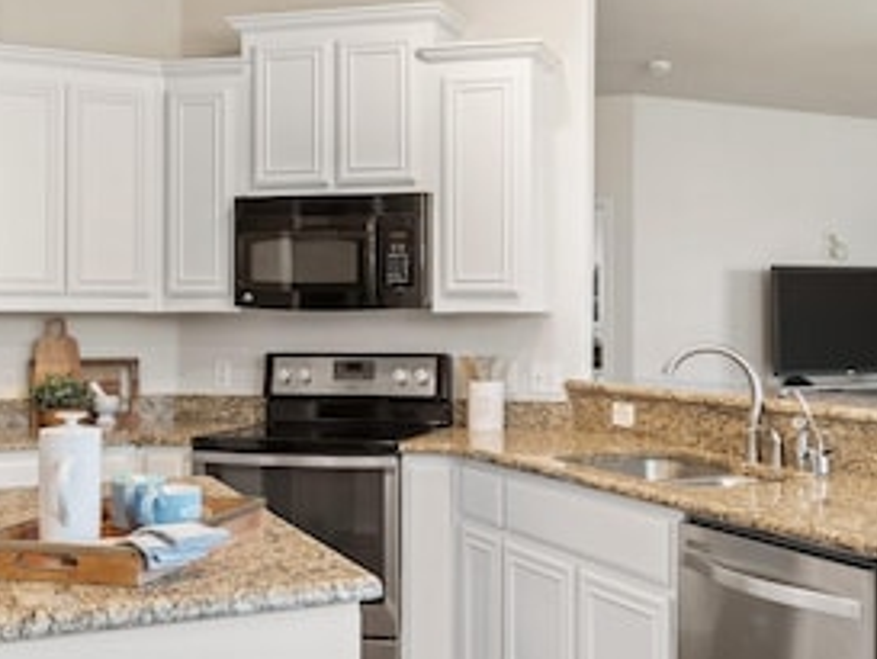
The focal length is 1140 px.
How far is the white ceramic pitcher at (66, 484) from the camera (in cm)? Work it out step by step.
Edge pixels: (70, 424), (70, 544)
Physical span: about 18.0 cm
Span in the image = 544 - 424 = 120 px
Depth = focal length * physical span / span in the image = 1140 * 18.0 / 120 = 171.0 cm
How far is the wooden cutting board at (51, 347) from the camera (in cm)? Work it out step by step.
Edge pixels: (50, 316), (49, 381)
Physical span: about 23.8 cm
Span in the image = sqrt((50 - 49)^2 + (381 - 316)^2) = 65 px
Depth = focal length * physical span / span in the image = 1140 * 23.8 / 65 = 417.4 cm
